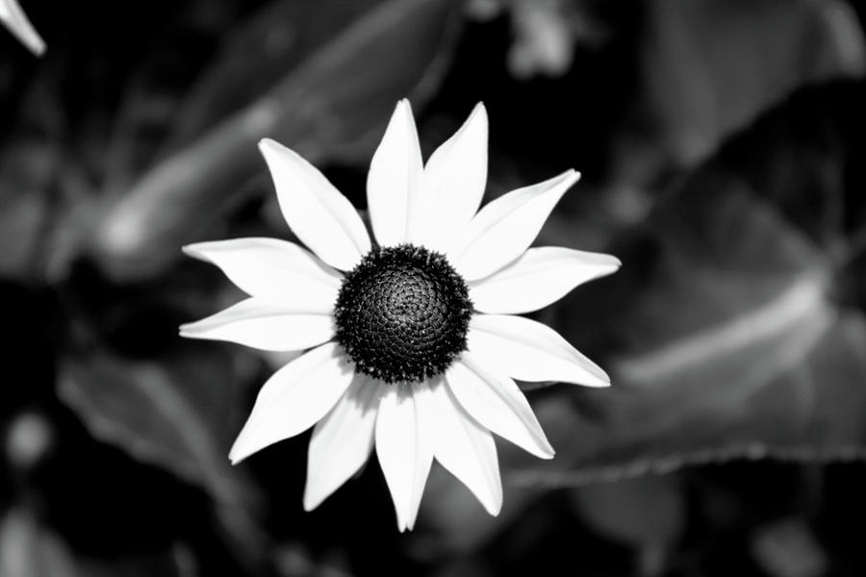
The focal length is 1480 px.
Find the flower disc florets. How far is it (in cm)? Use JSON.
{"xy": [402, 313], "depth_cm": 17.1}
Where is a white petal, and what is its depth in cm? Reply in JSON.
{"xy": [272, 271], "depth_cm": 16.9}
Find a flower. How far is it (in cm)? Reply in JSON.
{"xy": [404, 315], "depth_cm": 17.1}
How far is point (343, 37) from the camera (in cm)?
22.7
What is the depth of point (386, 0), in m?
0.224
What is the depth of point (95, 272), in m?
0.234
